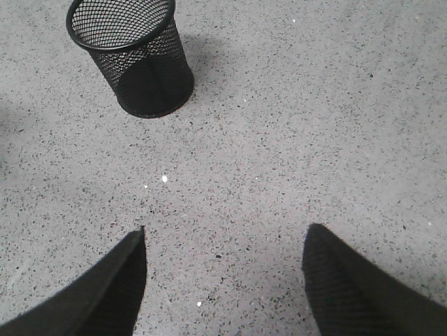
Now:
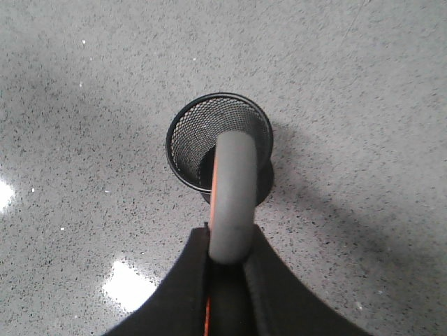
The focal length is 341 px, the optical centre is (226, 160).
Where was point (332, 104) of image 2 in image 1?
[236, 11]
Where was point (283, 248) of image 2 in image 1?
[214, 133]
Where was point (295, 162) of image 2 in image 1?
[211, 62]
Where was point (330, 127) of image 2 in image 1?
[238, 28]
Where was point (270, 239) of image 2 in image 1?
[200, 129]
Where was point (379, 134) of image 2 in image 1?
[282, 24]
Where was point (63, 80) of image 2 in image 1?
out of view
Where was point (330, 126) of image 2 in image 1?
[237, 28]
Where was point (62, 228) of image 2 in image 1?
out of view
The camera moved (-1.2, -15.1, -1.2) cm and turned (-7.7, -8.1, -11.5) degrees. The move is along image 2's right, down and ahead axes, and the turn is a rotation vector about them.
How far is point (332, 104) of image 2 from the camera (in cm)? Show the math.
Match in image 1: (236, 11)
Lens distortion: small
With the camera's turn undone = (236, 11) rotated by (7.7, 8.1, 11.5) degrees = (325, -40)
Parallax in y = -40 - 104 = -144 px
Pixels from centre = -40 - 160 = -200 px
Depth = (focal length × move down - pixels from centre × move ahead) / parallax = (341 × (-15.1) - (-200) × (-1.2)) / (-144) = (-5149.1 - 240) / (-144) = -5389.1 / (-144) = 37.4 cm
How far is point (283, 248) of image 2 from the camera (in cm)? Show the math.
Match in image 1: (214, 133)
Lens distortion: small
With the camera's turn undone = (214, 133) rotated by (7.7, 8.1, 11.5) degrees = (273, 89)
Parallax in y = 89 - 248 = -159 px
Pixels from centre = 89 - 160 = -71 px
Depth = (focal length × move down - pixels from centre × move ahead) / parallax = (341 × (-15.1) - (-71) × (-1.2)) / (-159) = (-5149.1 - 85.2) / (-159) = -5234.3 / (-159) = 32.9 cm
